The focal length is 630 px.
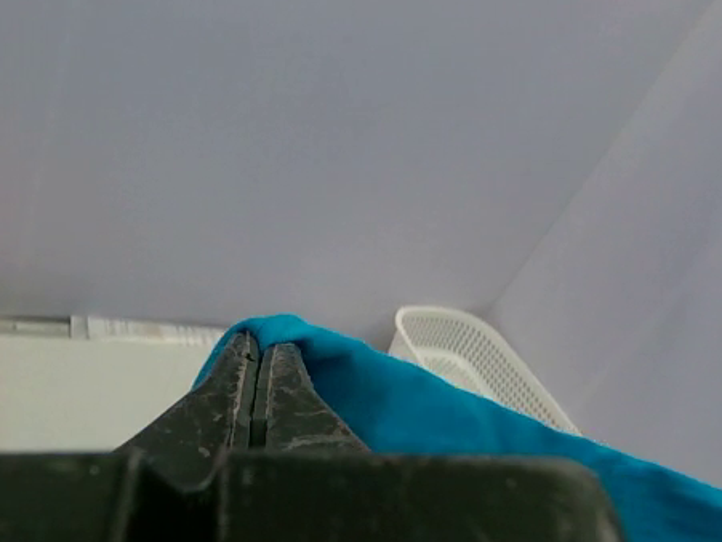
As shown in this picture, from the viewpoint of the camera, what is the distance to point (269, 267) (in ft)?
3.100

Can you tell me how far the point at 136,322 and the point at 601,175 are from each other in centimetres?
77.1

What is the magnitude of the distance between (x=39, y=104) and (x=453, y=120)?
1.787 ft

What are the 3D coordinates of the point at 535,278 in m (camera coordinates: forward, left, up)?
(1.147, -0.304, -0.014)

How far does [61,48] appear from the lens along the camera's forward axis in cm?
63.3

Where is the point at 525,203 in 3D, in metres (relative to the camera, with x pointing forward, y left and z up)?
(1.076, -0.269, 0.111)

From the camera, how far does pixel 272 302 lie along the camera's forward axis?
3.267 ft

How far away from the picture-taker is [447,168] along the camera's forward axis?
0.962 m

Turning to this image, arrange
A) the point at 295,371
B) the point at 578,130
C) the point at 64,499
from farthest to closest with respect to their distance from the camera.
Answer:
the point at 578,130
the point at 295,371
the point at 64,499

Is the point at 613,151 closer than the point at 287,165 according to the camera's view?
No

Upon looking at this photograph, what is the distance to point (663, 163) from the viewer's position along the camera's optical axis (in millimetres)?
985

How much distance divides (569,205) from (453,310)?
26.8 centimetres

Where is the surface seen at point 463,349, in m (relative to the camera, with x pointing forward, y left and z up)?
(1.184, -0.185, -0.144)

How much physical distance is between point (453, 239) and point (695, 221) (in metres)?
0.341

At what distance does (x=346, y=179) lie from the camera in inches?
35.44

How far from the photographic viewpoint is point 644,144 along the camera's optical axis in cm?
101.1

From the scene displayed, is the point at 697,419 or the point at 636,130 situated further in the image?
the point at 636,130

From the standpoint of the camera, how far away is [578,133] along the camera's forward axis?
3.354 ft

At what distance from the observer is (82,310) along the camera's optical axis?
0.855 m

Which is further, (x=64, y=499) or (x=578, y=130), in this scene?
(x=578, y=130)

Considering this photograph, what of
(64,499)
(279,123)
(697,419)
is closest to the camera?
(64,499)

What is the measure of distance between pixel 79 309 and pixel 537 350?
0.756 meters

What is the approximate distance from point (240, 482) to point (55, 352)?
0.846 metres
